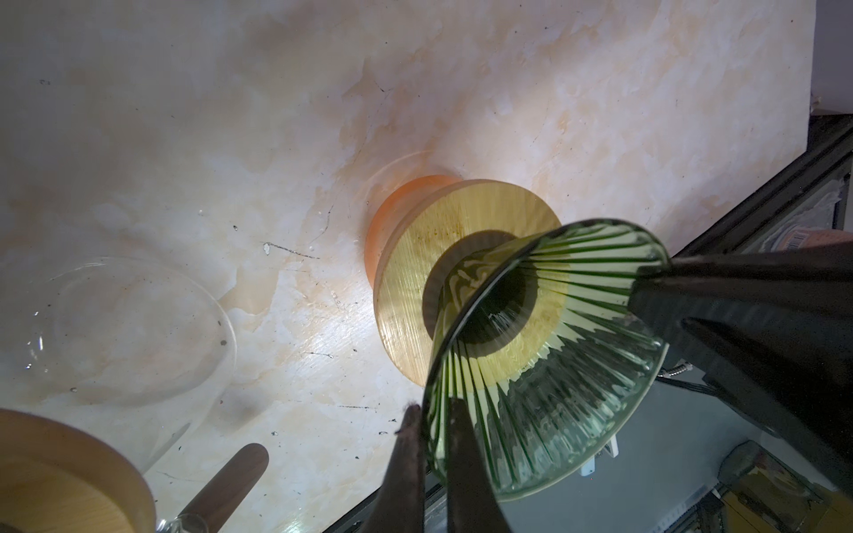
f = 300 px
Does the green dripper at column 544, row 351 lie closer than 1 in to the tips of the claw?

No

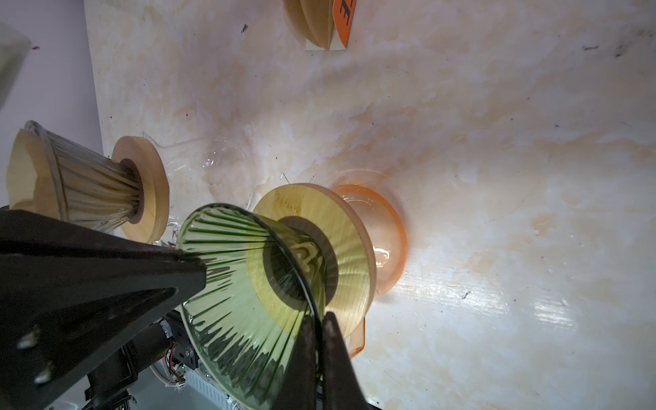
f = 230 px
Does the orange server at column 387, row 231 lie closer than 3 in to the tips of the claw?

No

